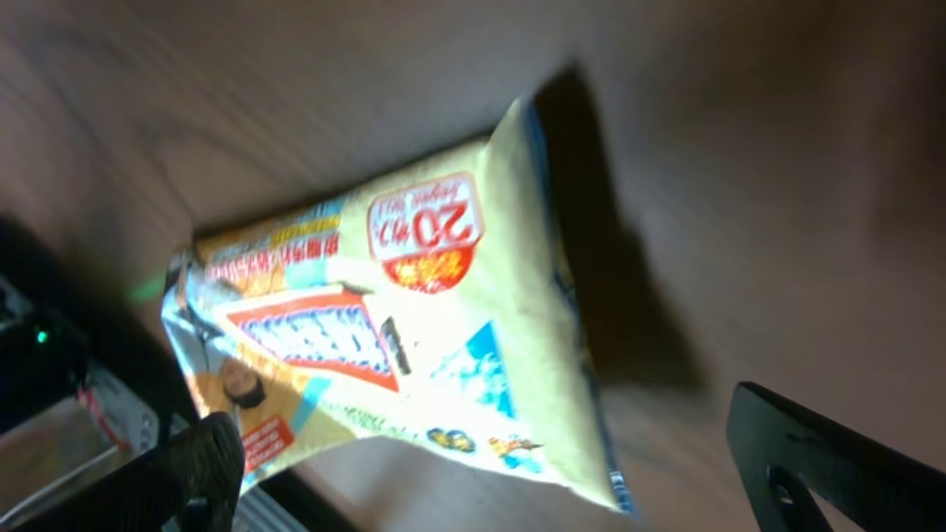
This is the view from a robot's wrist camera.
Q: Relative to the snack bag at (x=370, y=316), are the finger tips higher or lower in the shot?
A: lower
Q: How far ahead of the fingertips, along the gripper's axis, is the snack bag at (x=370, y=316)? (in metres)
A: 0.076 m
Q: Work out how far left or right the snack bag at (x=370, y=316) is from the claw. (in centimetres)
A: 3.5 cm left
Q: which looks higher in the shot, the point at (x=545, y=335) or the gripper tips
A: the point at (x=545, y=335)
